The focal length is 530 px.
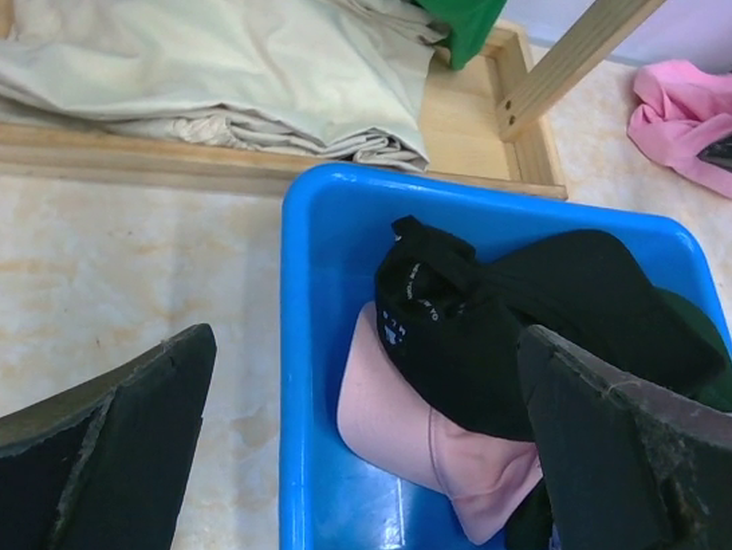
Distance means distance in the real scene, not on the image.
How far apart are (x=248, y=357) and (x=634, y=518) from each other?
365 mm

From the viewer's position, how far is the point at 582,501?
0.106 metres

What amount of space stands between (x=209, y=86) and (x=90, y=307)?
0.651ft

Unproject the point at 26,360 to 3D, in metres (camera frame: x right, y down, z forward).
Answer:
(-0.240, 0.060, 0.365)

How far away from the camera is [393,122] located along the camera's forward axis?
0.486 m

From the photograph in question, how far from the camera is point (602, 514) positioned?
0.318ft

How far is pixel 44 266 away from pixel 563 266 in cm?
40.7

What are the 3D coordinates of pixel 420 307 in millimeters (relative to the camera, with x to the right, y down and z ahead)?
(37, 23, 361)

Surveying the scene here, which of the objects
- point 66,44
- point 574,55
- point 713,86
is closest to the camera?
point 66,44

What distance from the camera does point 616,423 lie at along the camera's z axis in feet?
0.300

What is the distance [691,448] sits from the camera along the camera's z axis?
2.76 inches

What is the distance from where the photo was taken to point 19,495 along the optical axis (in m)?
0.067

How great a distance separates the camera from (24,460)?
0.224 ft

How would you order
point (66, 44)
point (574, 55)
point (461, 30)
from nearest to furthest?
1. point (66, 44)
2. point (461, 30)
3. point (574, 55)

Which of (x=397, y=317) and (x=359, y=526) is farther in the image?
(x=359, y=526)

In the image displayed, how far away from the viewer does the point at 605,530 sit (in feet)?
0.314

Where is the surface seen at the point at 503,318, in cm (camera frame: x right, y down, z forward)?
(8.6, 2.7, 32.7)

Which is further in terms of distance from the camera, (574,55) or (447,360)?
(574,55)

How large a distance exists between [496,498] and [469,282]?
0.182 metres

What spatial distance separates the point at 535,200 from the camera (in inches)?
16.63

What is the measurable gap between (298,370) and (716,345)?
33.9cm

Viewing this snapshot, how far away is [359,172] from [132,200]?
0.199m

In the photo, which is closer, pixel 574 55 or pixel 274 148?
pixel 274 148
